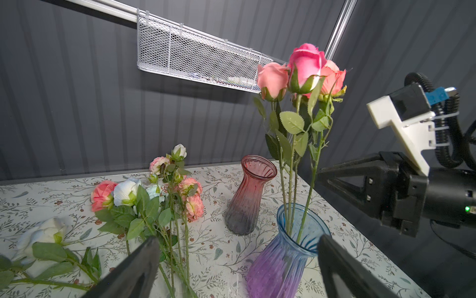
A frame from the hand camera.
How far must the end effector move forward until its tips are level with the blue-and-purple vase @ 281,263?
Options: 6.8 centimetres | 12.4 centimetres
12.4 centimetres
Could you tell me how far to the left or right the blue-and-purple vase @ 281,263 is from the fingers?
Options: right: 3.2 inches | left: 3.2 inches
right: 3.2 inches
